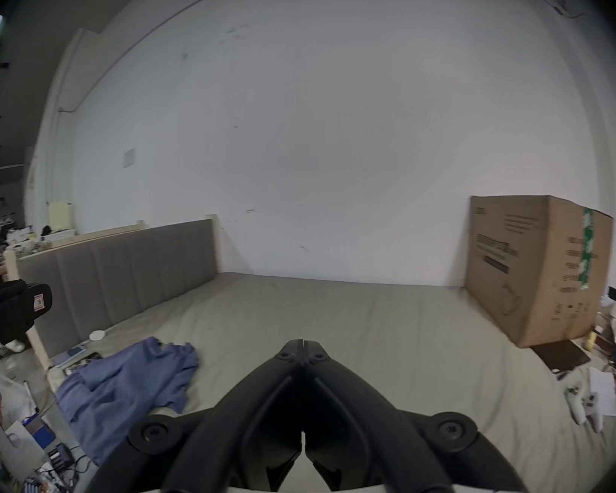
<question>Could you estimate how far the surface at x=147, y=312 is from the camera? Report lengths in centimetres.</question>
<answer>73.6</answer>
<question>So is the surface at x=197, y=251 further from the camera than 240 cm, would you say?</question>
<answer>no</answer>
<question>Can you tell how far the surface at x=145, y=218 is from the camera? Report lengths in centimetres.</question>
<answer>154.7</answer>
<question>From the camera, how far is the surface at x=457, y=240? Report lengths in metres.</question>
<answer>0.978</answer>
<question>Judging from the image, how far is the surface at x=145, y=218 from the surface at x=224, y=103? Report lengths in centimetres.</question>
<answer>119.9</answer>
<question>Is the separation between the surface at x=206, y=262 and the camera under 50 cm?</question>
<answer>no</answer>
